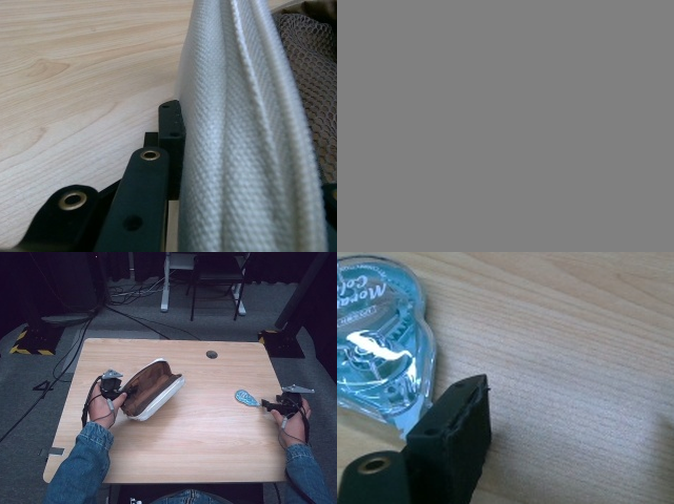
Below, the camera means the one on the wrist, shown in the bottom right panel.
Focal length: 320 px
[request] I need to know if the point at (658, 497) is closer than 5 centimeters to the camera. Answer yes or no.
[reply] No
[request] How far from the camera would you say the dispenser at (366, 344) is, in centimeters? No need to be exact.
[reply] 12
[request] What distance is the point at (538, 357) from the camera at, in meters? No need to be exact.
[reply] 0.12
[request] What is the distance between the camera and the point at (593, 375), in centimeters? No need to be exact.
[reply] 12
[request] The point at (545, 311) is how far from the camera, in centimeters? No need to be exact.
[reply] 13
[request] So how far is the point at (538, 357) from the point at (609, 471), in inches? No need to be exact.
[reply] 2
